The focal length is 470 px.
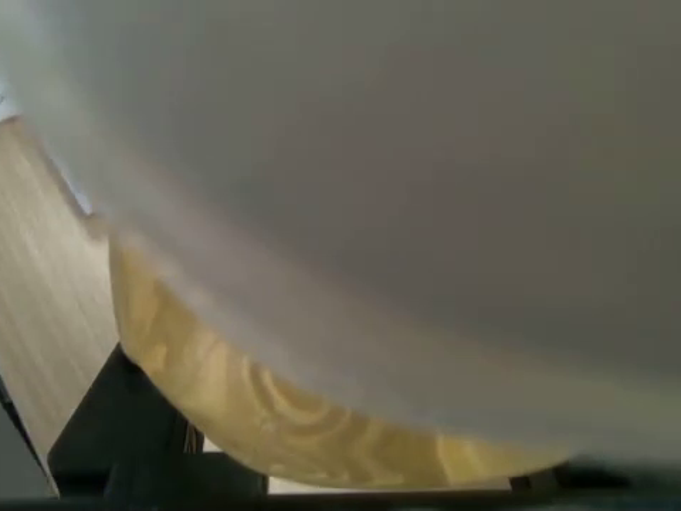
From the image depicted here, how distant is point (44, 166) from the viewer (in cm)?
38.2

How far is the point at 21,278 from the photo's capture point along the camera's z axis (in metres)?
0.334

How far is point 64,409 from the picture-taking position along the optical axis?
31.0 centimetres

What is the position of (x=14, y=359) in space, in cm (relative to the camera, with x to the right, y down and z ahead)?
(-23.2, 7.5, 30.9)

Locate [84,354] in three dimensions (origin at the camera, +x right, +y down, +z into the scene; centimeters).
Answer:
(-19.3, 7.4, 33.2)

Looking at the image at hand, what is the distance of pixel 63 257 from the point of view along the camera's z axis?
0.355 metres

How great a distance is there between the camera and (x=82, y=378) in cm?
32.4

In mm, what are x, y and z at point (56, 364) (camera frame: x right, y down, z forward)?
(-208, 80, 320)

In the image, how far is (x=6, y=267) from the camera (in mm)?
332

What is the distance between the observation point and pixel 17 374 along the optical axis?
0.306 m

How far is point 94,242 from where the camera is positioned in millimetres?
369

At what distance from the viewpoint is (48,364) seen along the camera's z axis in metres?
0.318
